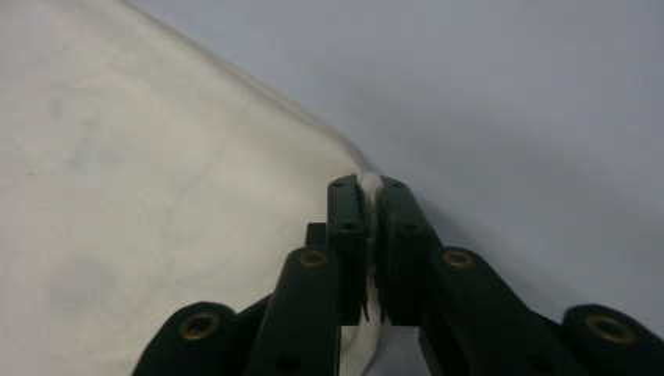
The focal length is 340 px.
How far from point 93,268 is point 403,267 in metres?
0.11

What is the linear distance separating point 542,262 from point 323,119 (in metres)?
0.09

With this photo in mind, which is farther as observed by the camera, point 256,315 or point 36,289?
point 36,289

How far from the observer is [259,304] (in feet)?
0.23

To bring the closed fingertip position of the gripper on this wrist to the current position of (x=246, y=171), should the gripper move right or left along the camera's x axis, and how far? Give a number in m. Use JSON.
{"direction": "left", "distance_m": 0.041}

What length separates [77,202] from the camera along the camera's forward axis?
0.13 m

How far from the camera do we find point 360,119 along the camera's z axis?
0.13 metres

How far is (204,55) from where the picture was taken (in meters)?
0.15

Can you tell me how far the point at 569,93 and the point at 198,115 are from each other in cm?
14.6

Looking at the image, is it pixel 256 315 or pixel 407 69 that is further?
pixel 407 69

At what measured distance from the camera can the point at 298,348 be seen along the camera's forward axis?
0.166ft

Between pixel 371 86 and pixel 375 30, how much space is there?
0.03m

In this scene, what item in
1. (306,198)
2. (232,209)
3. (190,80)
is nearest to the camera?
(306,198)

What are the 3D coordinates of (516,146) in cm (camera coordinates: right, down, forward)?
(6.6, -1.5, 12.1)

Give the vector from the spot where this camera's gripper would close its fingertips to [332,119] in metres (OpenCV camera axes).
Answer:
(-0.008, -0.033, 0.021)

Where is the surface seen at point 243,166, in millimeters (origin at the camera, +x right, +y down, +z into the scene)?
(-33, -8, 129)

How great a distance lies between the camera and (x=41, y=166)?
0.14 m

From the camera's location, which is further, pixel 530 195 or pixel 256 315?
pixel 530 195

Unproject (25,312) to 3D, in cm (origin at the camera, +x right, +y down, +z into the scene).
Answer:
(-10.3, 4.2, 11.5)

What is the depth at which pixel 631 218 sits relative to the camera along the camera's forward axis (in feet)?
0.35

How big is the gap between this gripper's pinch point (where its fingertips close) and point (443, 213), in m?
0.03

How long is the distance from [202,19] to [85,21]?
64 millimetres

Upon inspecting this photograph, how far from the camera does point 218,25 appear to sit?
16.1 centimetres

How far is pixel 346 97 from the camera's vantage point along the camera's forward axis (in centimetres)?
13.7

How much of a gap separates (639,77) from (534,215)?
0.238ft

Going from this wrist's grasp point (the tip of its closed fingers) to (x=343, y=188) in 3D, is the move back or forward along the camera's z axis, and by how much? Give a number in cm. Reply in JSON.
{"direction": "back", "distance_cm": 2.0}

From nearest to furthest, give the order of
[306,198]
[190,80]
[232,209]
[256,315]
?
1. [256,315]
2. [306,198]
3. [232,209]
4. [190,80]
